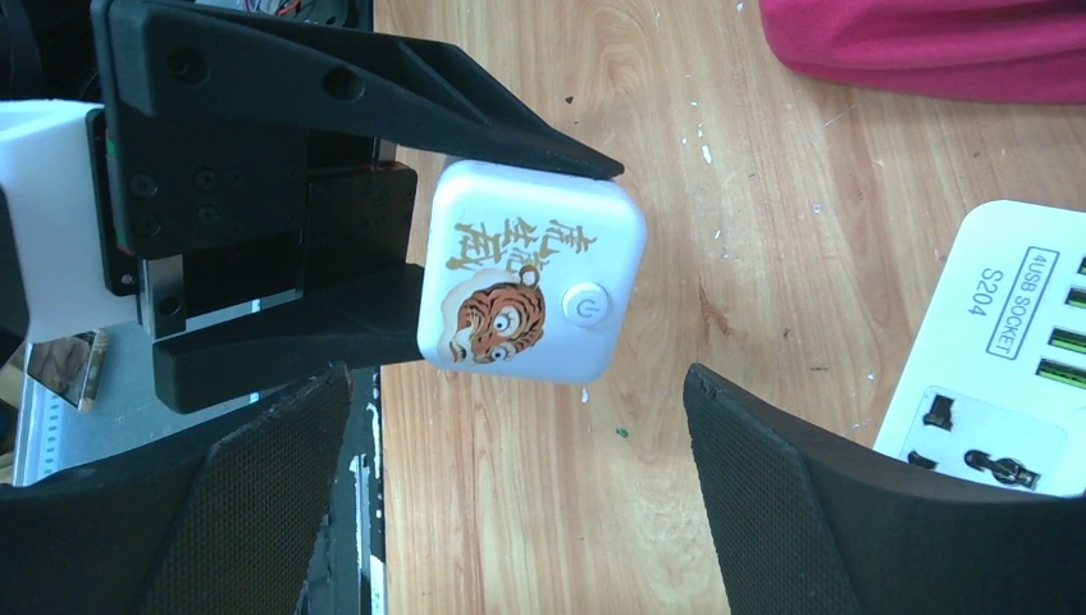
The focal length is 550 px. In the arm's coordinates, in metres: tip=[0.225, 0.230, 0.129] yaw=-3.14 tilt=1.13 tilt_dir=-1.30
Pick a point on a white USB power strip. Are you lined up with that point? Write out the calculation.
White USB power strip: pixel (985, 417)
Where the gripper would land if lowered straight down: (649, 390)
Gap right in the picture ~ 0.114 m
Gap up in the picture ~ -0.010 m
Picture right, in the arm's axes = (cos(yaw), sin(yaw)) = (cos(-3.14), sin(-3.14)) = (-1.000, -0.002)
Picture up, in the arm's axes = (-sin(yaw), cos(yaw)) = (0.002, -1.000)
Move = gap right * picture right + gap up * picture up = 0.114 * (-1.000, -0.002) + (-0.010) * (0.002, -1.000) = (-0.114, 0.010) m
Target = tip + move = (0.225, 0.230) + (-0.114, 0.010) = (0.111, 0.240) m
Length of the move = sqrt((-0.114)**2 + 0.010**2) = 0.114 m
Lined up (within 0.02 m)? 0.114 >= 0.02, so no
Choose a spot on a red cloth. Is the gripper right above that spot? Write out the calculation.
Red cloth: pixel (975, 50)
Where the gripper would land if lowered straight down: (649, 390)
Gap right in the picture ~ 0.123 m
Gap up in the picture ~ 0.104 m
Picture right, in the arm's axes = (cos(yaw), sin(yaw)) = (cos(-3.14), sin(-3.14)) = (-1.000, -0.002)
Picture up, in the arm's axes = (-sin(yaw), cos(yaw)) = (0.002, -1.000)
Move = gap right * picture right + gap up * picture up = 0.123 * (-1.000, -0.002) + 0.104 * (0.002, -1.000) = (-0.123, -0.104) m
Target = tip + move = (0.225, 0.230) + (-0.123, -0.104) = (0.102, 0.126) m
Length of the move = sqrt((-0.123)**2 + (-0.104)**2) = 0.161 m
Lined up (within 0.02 m)? 0.161 >= 0.02, so no
